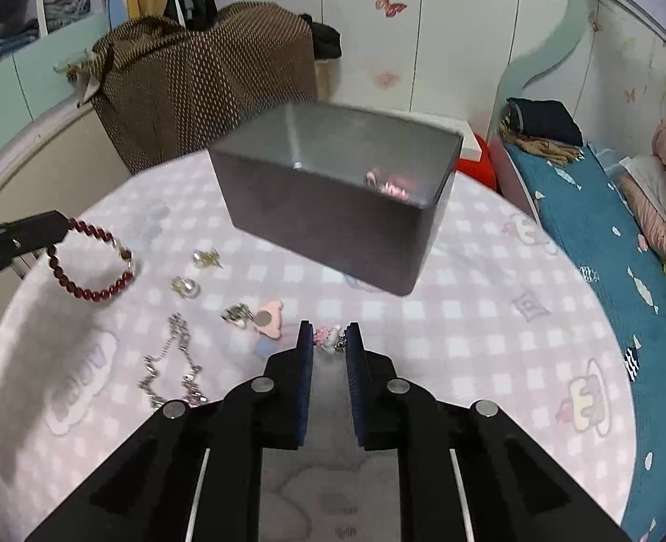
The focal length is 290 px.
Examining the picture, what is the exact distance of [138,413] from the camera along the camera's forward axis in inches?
4.76

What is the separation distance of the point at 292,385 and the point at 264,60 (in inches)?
28.65

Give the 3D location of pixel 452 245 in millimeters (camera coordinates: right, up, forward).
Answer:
(84, 17, 191)

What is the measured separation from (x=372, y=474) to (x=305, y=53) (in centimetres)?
94.0

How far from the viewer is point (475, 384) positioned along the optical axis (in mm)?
130

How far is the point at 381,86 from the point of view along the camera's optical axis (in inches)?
41.25

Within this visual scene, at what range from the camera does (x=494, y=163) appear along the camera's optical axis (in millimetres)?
1010

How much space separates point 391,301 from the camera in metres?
0.166

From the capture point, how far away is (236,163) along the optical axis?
6.04 inches

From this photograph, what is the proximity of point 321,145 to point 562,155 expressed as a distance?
42.61 inches

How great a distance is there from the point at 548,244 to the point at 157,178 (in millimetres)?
388

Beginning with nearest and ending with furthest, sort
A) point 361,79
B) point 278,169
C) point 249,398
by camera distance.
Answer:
point 249,398, point 278,169, point 361,79

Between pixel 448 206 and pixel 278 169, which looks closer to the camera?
pixel 278 169

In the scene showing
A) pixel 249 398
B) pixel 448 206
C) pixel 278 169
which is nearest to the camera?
pixel 249 398

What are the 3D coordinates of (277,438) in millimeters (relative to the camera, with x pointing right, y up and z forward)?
(-14, -43, 64)

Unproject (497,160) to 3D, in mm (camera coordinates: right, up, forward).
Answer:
(672, 440, 977)

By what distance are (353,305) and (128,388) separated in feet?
0.481

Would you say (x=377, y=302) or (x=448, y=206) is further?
(x=448, y=206)

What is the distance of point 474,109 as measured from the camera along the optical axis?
1010 millimetres

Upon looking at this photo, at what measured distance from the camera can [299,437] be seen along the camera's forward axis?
0.215 feet

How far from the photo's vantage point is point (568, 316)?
0.147m

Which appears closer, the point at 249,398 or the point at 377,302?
the point at 249,398

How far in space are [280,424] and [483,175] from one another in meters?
1.082
